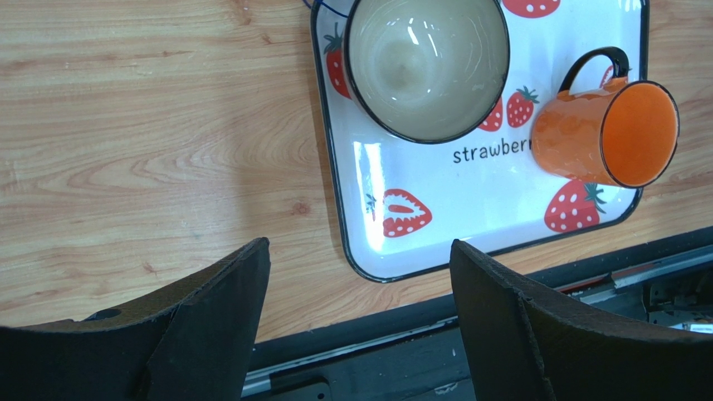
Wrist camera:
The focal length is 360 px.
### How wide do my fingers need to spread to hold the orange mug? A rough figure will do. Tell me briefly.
11 centimeters, roughly.

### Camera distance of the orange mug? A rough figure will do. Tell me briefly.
It's about 30 centimeters away.

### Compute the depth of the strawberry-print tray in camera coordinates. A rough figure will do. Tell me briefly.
36 centimeters, roughly.

